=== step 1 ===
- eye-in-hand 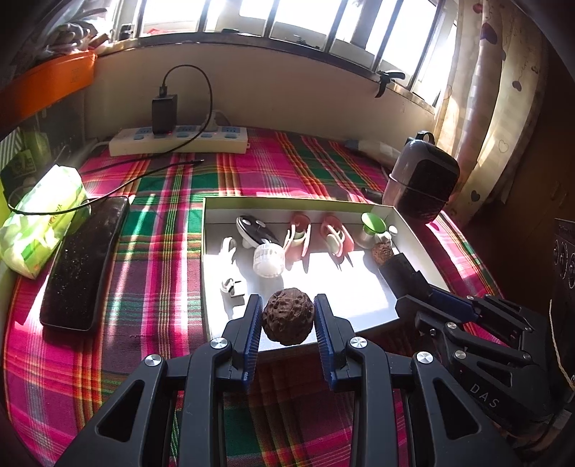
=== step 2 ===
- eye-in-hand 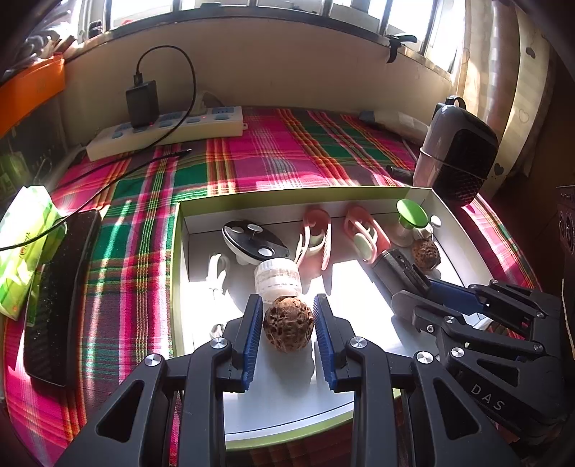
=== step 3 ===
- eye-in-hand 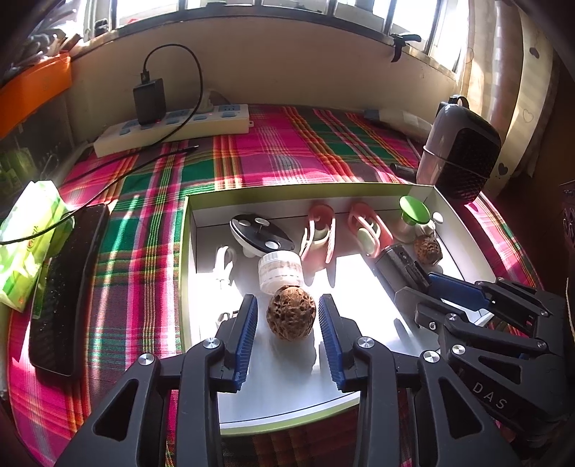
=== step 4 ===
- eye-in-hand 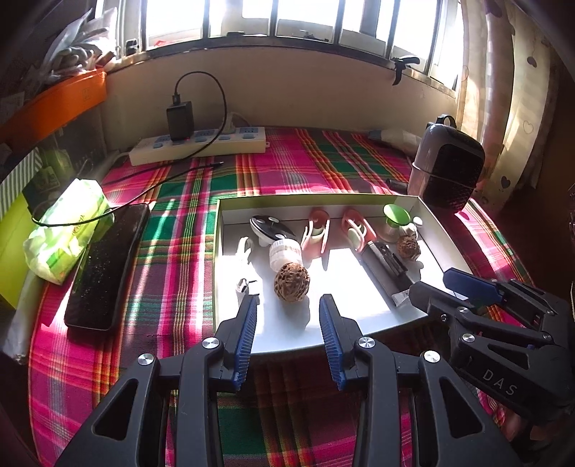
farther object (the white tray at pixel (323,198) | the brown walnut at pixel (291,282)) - The white tray.
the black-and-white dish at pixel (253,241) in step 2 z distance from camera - 14 cm.
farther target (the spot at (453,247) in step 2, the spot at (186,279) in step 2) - The spot at (453,247) in step 2.
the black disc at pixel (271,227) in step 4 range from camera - 21 cm.
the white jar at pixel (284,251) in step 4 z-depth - 18 cm.
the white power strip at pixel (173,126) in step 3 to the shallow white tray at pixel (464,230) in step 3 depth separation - 8 cm.
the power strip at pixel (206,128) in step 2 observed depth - 26 cm.
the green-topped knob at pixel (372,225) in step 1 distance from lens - 24 cm.
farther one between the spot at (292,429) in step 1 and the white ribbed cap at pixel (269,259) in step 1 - The white ribbed cap at pixel (269,259) in step 1.
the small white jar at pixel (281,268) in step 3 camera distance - 13 cm.
